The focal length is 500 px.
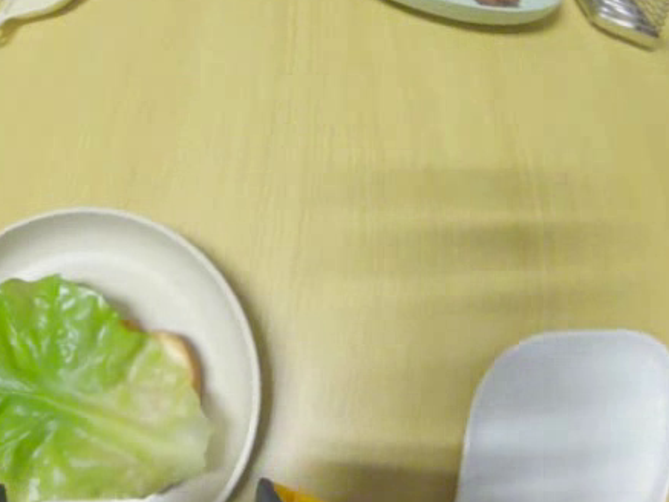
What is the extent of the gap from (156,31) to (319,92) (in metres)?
0.148

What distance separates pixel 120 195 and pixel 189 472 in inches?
7.37

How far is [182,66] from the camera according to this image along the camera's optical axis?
32.6cm

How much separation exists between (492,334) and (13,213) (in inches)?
11.85

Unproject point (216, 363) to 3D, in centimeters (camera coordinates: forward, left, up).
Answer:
(23.0, 5.5, -6.2)

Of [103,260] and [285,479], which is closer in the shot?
[285,479]

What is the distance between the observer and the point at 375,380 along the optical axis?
24.1 centimetres

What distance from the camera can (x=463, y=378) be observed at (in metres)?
0.244

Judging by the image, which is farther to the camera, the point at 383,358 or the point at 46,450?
the point at 383,358

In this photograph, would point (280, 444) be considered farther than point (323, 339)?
No

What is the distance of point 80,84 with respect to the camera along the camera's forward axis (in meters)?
0.322

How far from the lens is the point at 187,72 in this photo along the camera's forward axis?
12.73 inches

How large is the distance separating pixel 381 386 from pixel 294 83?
220 millimetres

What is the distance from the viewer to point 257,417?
232 millimetres

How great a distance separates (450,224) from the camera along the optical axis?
279 mm

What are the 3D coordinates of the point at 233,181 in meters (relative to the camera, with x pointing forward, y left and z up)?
(0.285, 0.057, 0.047)

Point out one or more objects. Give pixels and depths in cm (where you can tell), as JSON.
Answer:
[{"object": "round white plate", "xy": [127, 253], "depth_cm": 24.9}, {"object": "yellow table", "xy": [371, 192], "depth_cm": 28.5}, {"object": "white foam tray", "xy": [571, 450]}, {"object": "green leaf", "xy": [62, 395], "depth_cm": 20.1}]

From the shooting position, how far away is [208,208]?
277 millimetres
